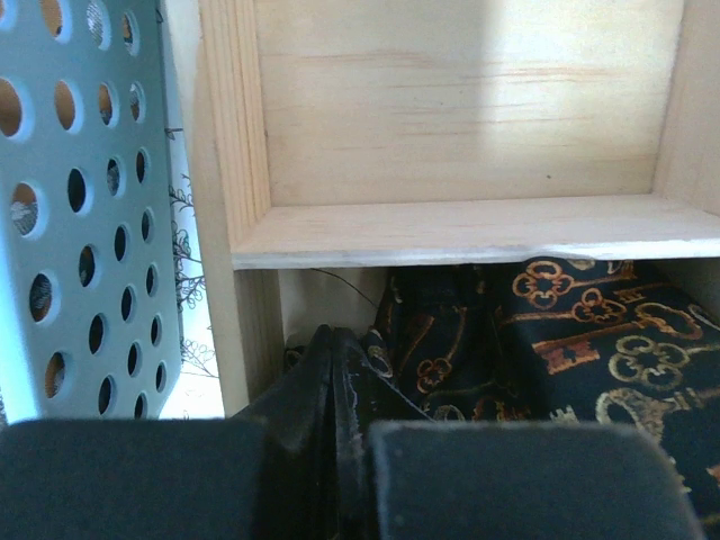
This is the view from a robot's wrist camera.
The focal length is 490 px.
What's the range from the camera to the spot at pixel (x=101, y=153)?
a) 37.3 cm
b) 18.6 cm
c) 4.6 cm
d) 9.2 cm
d) 9.2 cm
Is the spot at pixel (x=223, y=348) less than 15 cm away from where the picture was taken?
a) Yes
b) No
a) Yes
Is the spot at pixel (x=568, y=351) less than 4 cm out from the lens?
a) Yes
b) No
b) No
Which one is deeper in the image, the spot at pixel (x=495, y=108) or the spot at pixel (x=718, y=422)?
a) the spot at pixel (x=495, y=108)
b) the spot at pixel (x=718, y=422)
a) the spot at pixel (x=495, y=108)
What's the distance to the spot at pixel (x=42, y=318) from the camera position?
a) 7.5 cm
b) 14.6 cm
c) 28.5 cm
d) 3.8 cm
a) 7.5 cm
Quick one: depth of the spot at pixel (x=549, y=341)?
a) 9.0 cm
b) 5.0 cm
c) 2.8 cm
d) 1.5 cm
a) 9.0 cm
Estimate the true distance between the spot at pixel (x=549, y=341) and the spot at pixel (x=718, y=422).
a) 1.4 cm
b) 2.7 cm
b) 2.7 cm
